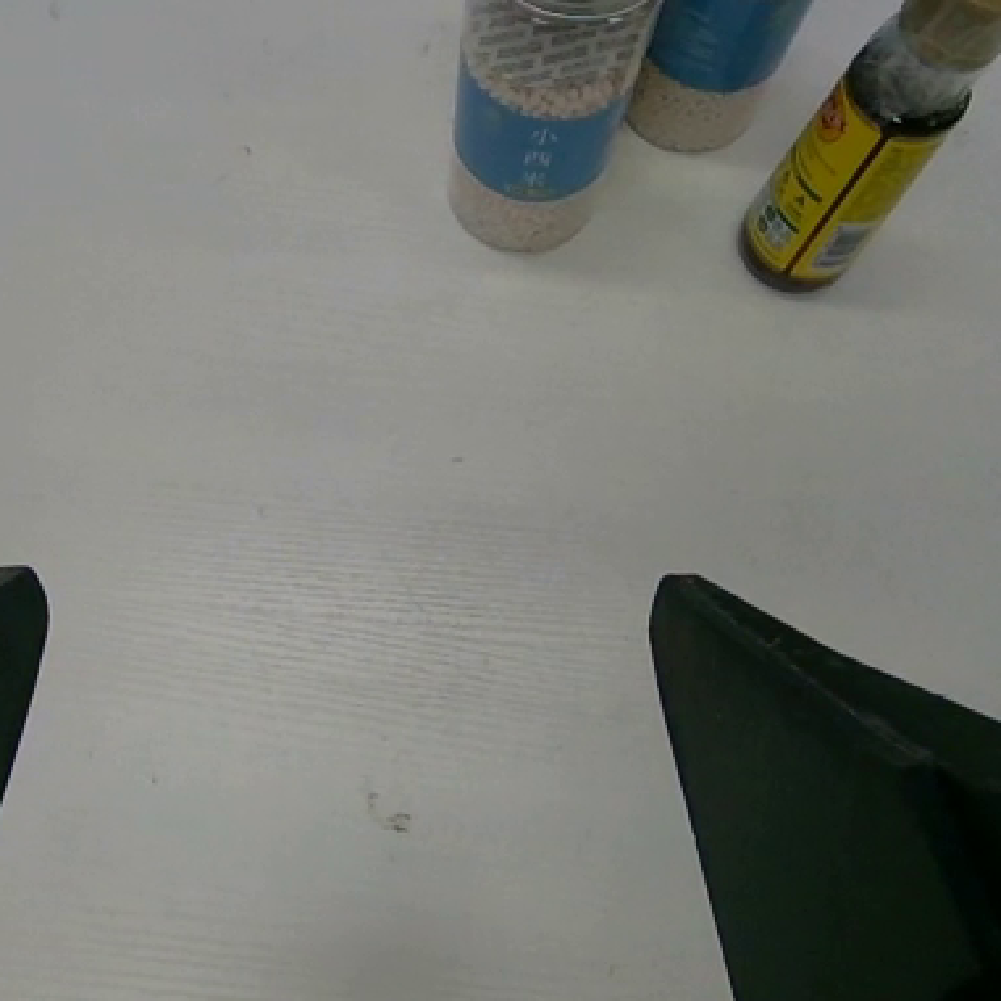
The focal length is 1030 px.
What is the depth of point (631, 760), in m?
0.346
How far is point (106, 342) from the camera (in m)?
0.393
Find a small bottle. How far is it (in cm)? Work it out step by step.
Location: (897, 103)
Endpoints: (847, 72), (942, 144)
Size in the image = sqrt((942 - 847)**2 + (144 - 72)**2) = 119 px
Actual size ~ 3.6 cm
Distance from the camera = focal length * actual size / size in the image = 1030 * 3.6 / 119 = 31.2 cm
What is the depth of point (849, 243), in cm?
35.7
